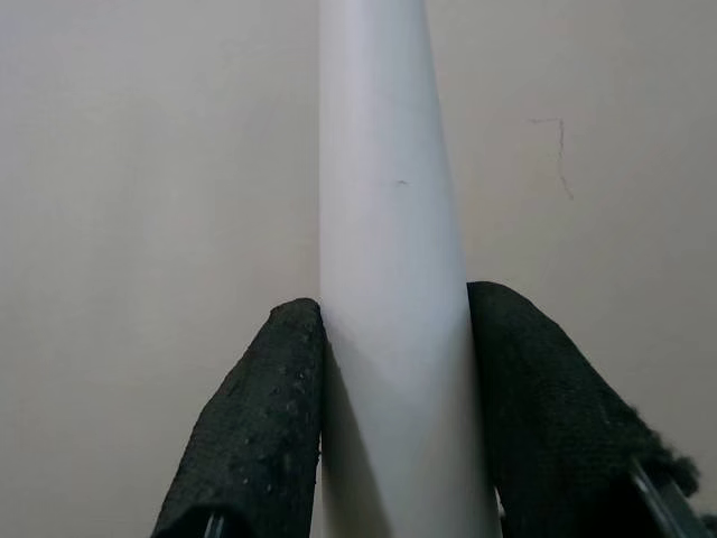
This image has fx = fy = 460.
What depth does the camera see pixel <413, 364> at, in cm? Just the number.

7.8

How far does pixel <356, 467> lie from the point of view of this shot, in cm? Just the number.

7.8

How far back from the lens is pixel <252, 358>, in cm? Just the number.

7.3

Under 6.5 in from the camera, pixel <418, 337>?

Yes

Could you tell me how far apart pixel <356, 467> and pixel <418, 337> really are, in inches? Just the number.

1.0

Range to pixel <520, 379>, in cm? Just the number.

6.9

